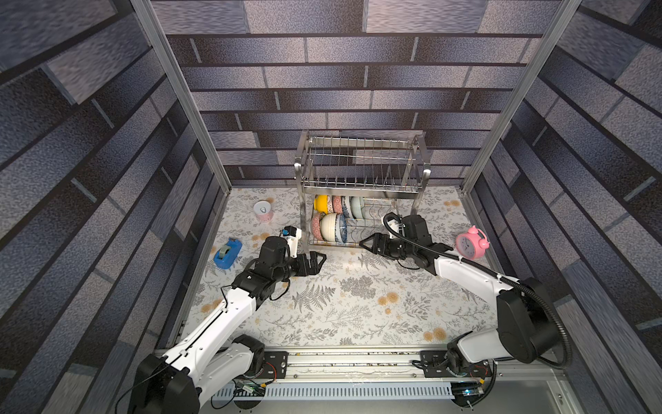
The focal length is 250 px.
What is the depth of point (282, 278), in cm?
67.6
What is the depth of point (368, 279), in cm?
93.5
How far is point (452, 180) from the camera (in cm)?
126.1
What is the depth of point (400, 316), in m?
0.850
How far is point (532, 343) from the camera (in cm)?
43.4
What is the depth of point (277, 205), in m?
1.162
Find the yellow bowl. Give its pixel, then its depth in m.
(320, 202), 1.024 m
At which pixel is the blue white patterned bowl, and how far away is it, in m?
(348, 204), 0.999 m
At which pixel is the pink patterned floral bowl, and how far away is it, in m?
(316, 220), 0.943 m
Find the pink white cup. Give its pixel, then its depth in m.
(262, 208), 1.077 m
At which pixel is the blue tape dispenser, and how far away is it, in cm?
(229, 253), 96.1 cm
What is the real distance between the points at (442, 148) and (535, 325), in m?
0.838
